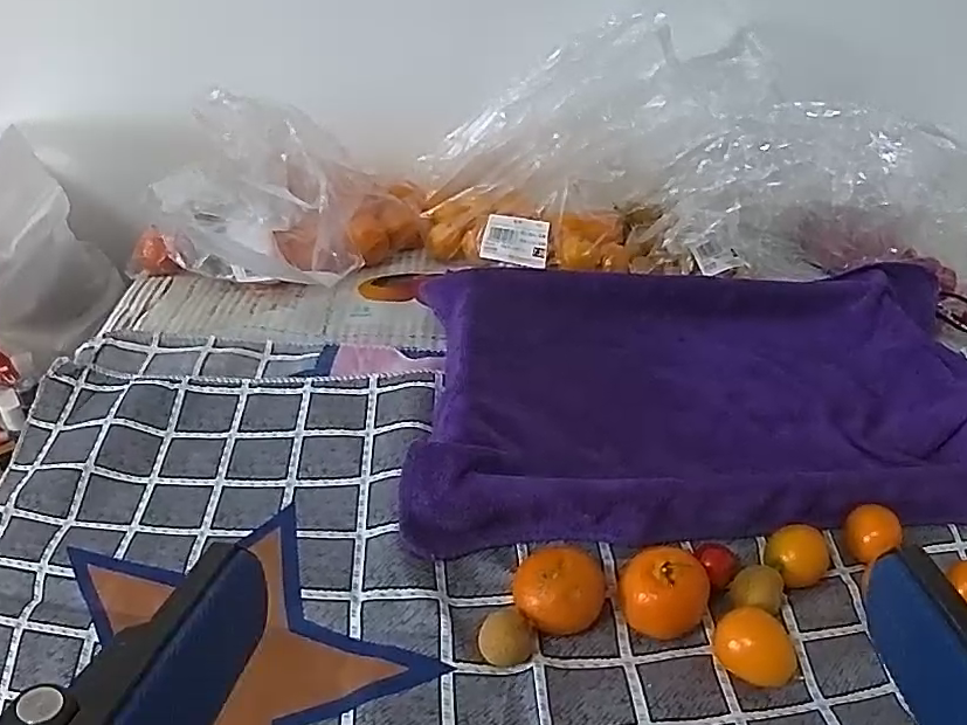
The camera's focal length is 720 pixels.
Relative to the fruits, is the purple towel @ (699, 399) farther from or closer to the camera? farther
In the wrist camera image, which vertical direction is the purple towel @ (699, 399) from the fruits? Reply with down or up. up
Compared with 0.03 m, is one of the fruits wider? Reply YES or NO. YES
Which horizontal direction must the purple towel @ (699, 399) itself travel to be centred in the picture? left
